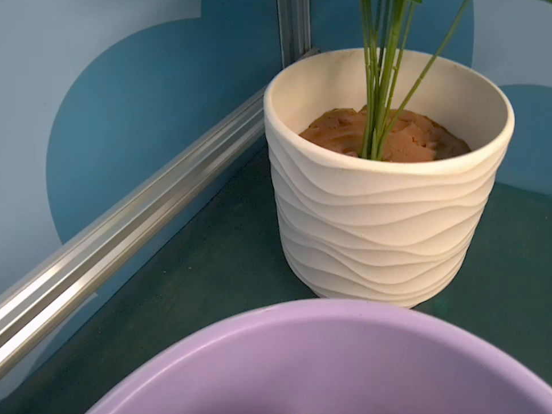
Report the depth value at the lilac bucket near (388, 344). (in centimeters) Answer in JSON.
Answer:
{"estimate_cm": 15.1}
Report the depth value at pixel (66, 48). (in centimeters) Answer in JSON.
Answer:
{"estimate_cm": 34.4}
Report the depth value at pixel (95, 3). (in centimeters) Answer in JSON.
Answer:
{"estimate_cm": 35.6}
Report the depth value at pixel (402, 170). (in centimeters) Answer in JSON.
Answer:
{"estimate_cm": 23.9}
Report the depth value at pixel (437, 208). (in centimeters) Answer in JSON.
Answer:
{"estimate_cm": 25.0}
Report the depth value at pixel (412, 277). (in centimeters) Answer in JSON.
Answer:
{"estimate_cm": 29.6}
